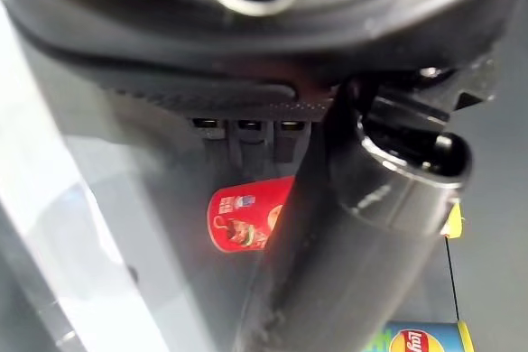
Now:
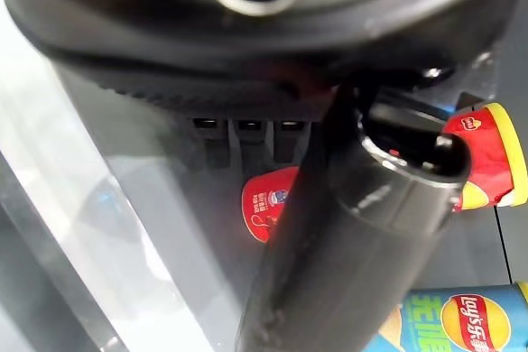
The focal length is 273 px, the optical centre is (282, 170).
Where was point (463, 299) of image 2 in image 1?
[410, 334]
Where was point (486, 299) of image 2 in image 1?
[428, 335]
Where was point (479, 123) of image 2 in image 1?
hidden
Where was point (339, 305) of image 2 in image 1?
on the gripper
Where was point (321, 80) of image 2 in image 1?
on the gripper
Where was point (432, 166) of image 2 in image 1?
on the gripper
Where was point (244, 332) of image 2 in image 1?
on the gripper
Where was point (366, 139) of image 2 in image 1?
on the gripper
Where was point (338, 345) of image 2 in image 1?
on the gripper
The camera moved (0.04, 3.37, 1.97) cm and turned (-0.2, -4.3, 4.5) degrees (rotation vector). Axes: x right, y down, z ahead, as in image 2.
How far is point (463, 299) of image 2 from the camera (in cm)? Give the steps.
In image 1: (410, 334)
Lens distortion: small
Corrected for the turn = (410, 334) rotated by (0.2, 4.3, -4.5) degrees = (449, 328)
Parallax in y = 328 - 299 = 29 px
Pixels from centre = 328 - 170 = 158 px
Depth = (focal length · move down - pixels from centre · move ahead) / parallax = (273 · 3.37 - 158 · 1.97) / 29 = (920.01 - 311.26) / 29 = 608.75 / 29 = 21.0 cm
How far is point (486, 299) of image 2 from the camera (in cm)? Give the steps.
In image 1: (428, 335)
Lens distortion: small
Corrected for the turn = (428, 335) rotated by (0.2, 4.3, -4.5) degrees = (468, 328)
Parallax in y = 328 - 299 = 29 px
Pixels from centre = 328 - 170 = 158 px
Depth = (focal length · move down - pixels from centre · move ahead) / parallax = (273 · 3.37 - 158 · 1.97) / 29 = (920.01 - 311.26) / 29 = 608.75 / 29 = 21.0 cm
